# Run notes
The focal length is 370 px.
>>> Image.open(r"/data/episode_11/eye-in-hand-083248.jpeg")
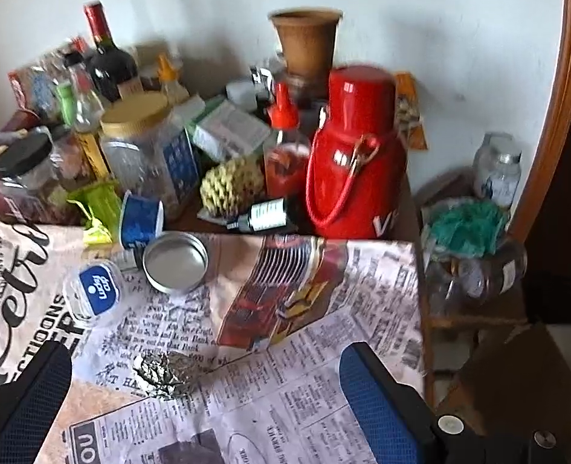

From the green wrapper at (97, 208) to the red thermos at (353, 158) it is 31 centimeters.
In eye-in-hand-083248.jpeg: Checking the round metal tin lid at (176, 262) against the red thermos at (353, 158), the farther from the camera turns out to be the round metal tin lid.
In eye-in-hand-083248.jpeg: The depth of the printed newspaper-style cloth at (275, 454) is 28 centimeters.
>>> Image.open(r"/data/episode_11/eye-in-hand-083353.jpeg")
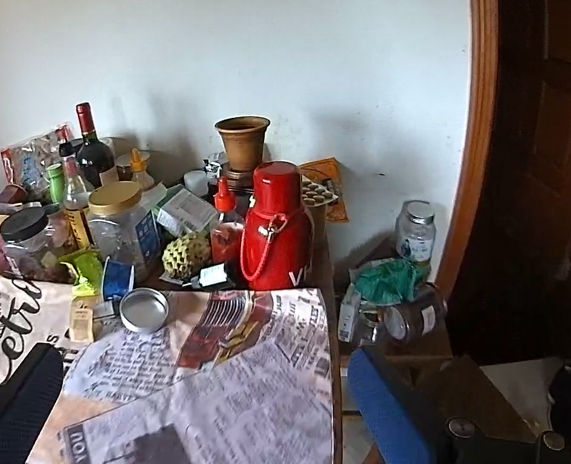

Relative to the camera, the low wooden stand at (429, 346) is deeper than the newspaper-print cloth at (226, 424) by 43 centimeters.
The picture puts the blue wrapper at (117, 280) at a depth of 53 centimeters.
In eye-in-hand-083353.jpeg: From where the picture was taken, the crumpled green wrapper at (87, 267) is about 54 centimeters away.
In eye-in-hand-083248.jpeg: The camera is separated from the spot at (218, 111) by 53 centimeters.
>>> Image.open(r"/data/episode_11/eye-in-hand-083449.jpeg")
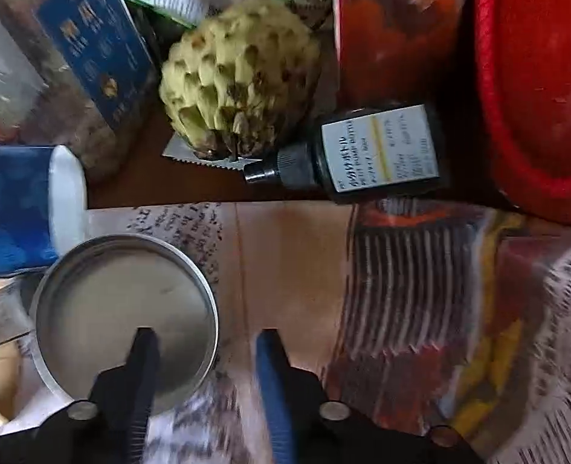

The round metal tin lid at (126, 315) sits 13 centimeters from the camera.
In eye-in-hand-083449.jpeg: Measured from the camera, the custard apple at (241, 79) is 14 centimeters away.
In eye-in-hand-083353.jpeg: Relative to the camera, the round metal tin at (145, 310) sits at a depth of 52 centimeters.
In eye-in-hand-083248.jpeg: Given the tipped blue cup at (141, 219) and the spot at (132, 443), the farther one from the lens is the tipped blue cup at (141, 219).
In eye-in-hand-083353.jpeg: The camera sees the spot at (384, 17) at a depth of 65 centimeters.
